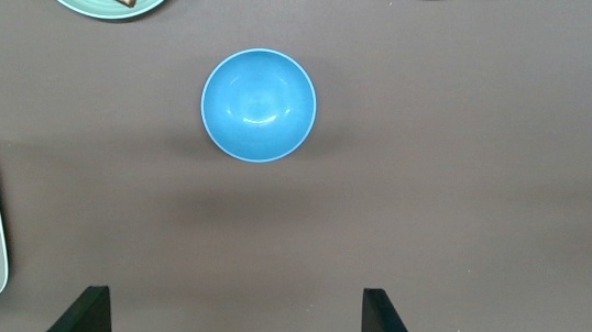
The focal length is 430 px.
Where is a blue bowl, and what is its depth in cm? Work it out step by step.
Position in the image: (258, 99)
Endpoints: (201, 105), (315, 105)
Size in pixels = 315 − 201 = 114 px
True size ≈ 13.4 cm
Depth = focal length × true size ÷ size in pixels = 430 × 13.4 ÷ 114 = 50.5 cm
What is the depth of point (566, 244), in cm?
61.7
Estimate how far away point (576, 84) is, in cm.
57.1
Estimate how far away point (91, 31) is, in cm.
52.3
